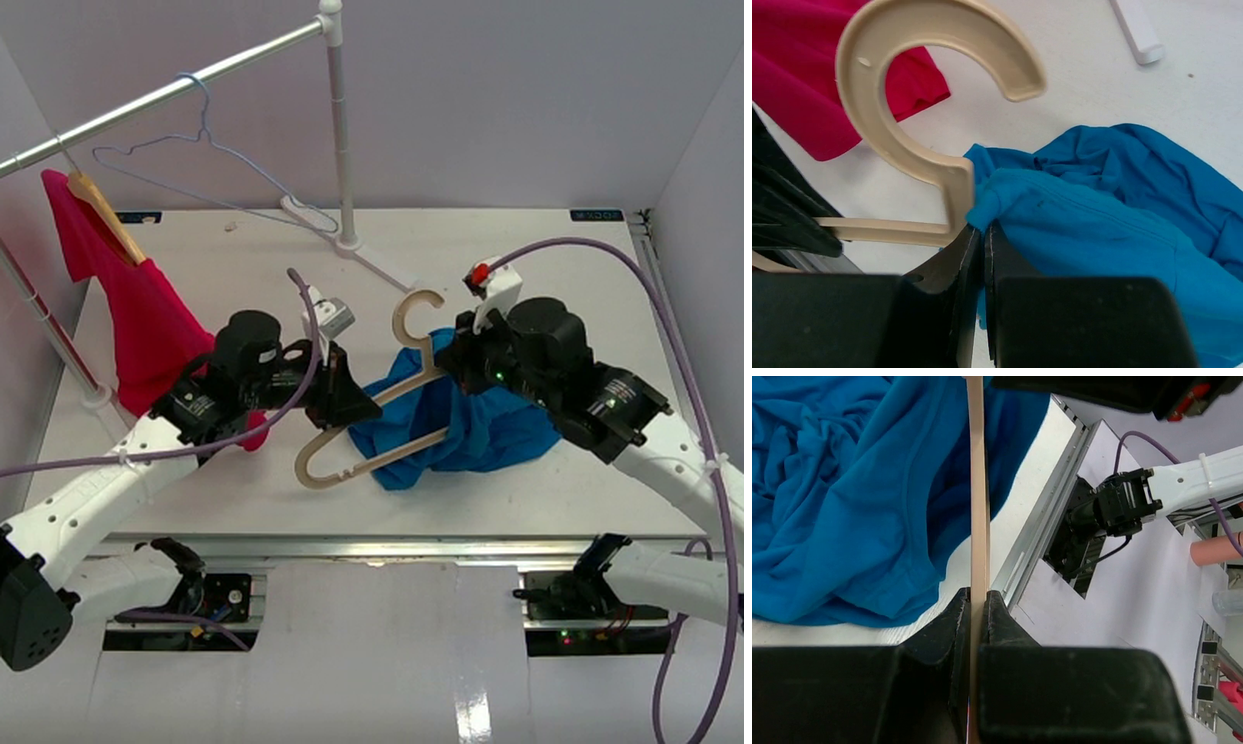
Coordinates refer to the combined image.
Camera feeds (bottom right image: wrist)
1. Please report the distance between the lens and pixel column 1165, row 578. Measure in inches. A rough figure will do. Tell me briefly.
27 inches from the camera.
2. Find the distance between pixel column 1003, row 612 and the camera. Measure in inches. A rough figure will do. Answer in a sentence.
It's 4 inches away.
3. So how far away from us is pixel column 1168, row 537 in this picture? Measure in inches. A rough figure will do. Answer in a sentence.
Its depth is about 28 inches.
